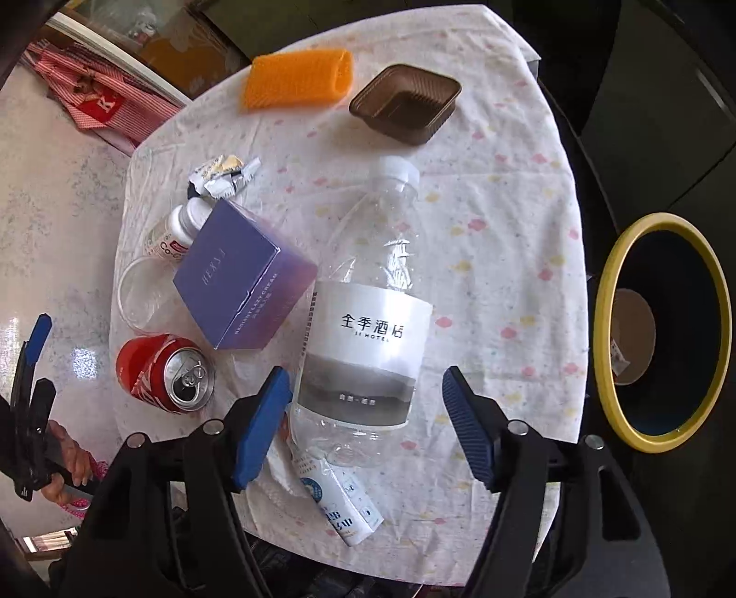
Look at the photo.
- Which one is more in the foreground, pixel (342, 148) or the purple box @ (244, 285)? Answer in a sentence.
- The purple box @ (244, 285) is in front.
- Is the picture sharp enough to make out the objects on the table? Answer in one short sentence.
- Yes, the objects on the table are clear enough to make out.
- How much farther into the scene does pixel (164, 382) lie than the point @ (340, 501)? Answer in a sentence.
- It's 2.5 centimeters farther away.
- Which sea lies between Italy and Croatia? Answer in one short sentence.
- The Adriatic Sea lies between Italy and Croatia.
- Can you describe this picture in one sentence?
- A gripper with two blue-padded fingers reaches over a table with a patterned white cloth, where a large clear plastic bottle lies among a drink can, a box, a small tray and other litter, with a bin beside the table.
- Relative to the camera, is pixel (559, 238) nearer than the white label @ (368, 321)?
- nope
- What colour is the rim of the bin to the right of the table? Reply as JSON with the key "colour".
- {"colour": "yellow"}
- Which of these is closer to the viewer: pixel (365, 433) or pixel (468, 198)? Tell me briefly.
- Going with pixel (365, 433).
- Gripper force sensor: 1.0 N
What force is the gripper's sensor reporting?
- 1.0 N
